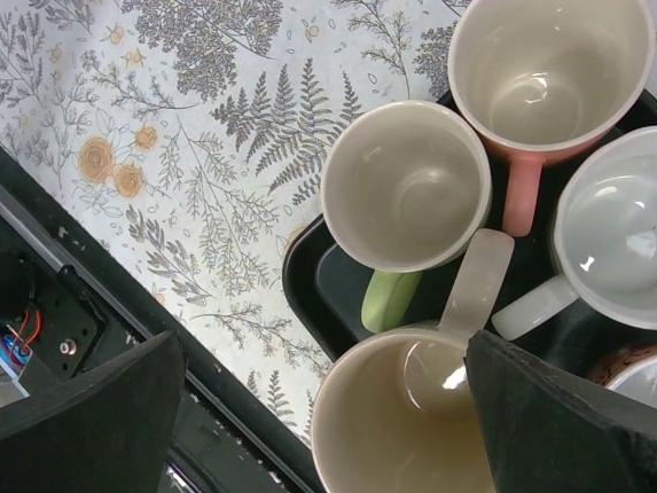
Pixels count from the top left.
With x increasing rightward, is the step dx from the pink-handled mug at <549, 57> to the image centre positive?
No
As a shutter curtain closes across the frame starting from the right, which is hidden last, the pink-handled mug at <549, 57> or the handle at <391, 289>?
The handle
Seen from the wrist camera, if the green-handled mug at <405, 195> were carried over to a box held by the gripper, which way would the green-handled mug at <405, 195> move, left or right?
Left
